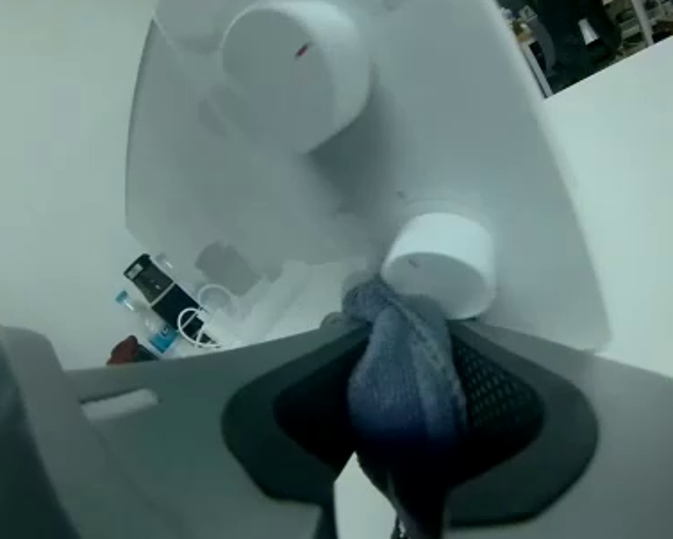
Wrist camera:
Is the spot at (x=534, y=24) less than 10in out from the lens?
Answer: no
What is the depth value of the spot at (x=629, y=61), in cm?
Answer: approximately 18.0cm
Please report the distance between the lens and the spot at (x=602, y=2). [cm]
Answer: approximately 51.7cm
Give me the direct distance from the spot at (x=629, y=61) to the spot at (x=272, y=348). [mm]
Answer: approximately 607mm
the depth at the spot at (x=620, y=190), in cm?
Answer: approximately 14.6cm
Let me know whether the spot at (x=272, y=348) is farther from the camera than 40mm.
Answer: yes
